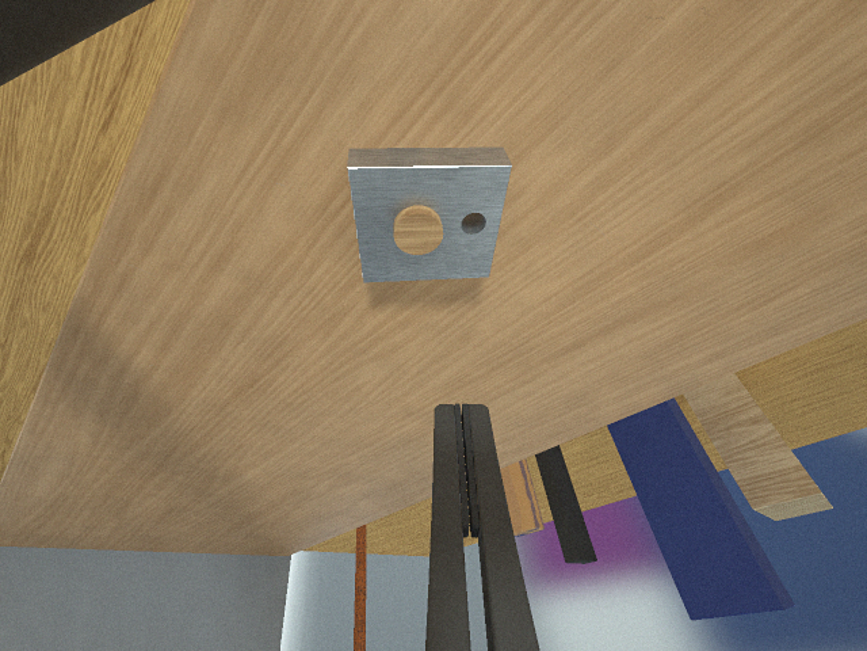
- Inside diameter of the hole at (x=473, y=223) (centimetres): 1.7
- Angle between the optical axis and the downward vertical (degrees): 50
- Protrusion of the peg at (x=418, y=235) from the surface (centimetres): 0.9
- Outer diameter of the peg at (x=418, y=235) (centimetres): 3.2
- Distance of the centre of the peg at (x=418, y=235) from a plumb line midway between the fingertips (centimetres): 2.8
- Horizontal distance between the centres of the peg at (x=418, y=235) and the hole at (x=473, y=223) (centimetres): 3.7
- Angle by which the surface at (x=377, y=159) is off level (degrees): 90
